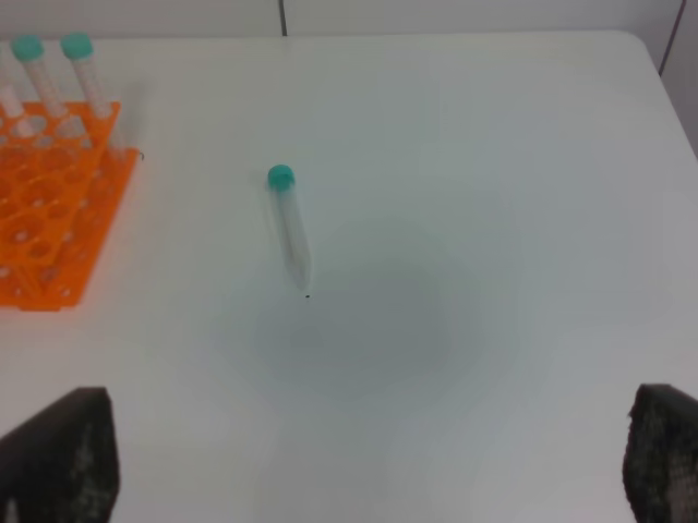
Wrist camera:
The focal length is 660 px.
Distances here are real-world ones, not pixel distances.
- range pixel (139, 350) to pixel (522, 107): 40 centimetres
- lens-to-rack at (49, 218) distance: 46 centimetres
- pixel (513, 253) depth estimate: 49 centimetres
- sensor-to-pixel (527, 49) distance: 68 centimetres
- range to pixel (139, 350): 44 centimetres
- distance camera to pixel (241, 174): 56 centimetres
